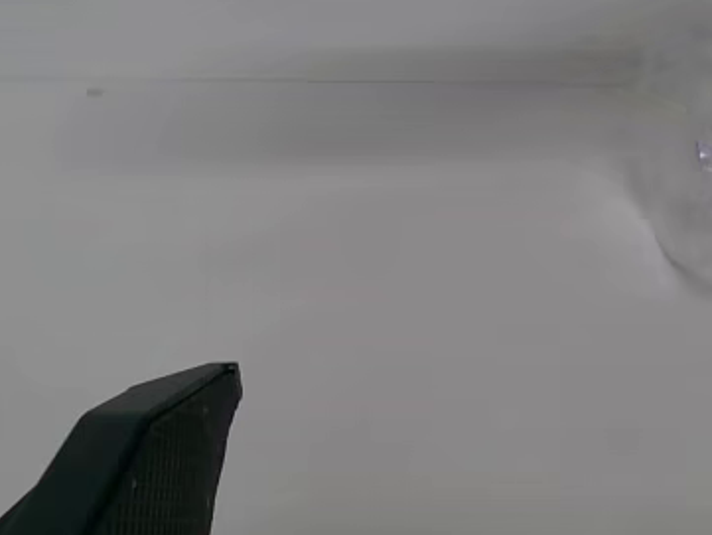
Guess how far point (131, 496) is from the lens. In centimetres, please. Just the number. 6.9
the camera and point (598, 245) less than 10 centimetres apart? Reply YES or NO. NO
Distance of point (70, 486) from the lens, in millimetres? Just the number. 68
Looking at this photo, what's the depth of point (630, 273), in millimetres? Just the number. 235
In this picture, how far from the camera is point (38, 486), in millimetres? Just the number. 68
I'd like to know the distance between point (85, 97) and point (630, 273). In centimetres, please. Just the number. 22.1
